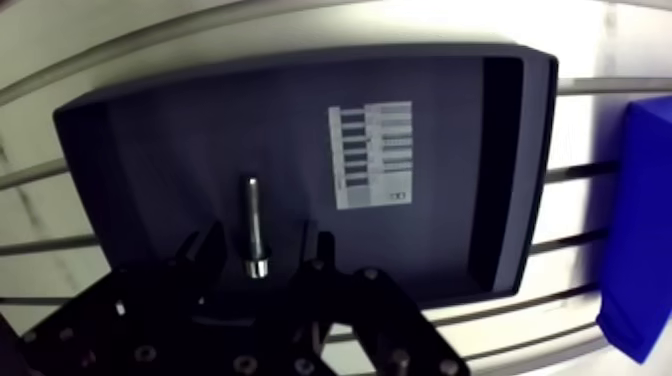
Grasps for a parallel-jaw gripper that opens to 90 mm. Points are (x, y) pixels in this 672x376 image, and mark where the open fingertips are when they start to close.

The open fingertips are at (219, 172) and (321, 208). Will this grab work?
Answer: No

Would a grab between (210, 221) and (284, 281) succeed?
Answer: Yes

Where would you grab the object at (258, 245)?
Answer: [[218, 218], [292, 226]]

